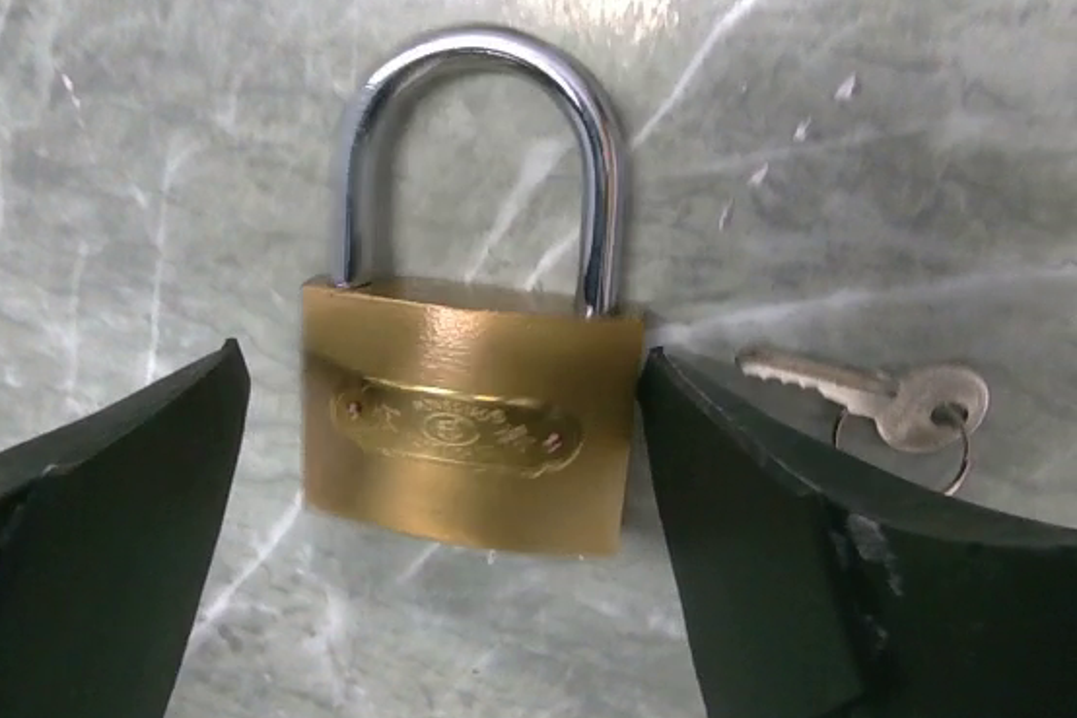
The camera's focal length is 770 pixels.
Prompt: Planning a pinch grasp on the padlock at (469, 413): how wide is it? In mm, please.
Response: roughly 58 mm

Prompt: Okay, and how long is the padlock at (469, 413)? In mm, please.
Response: I make the padlock at (469, 413) about 99 mm.

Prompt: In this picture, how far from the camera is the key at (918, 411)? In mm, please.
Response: Around 139 mm.

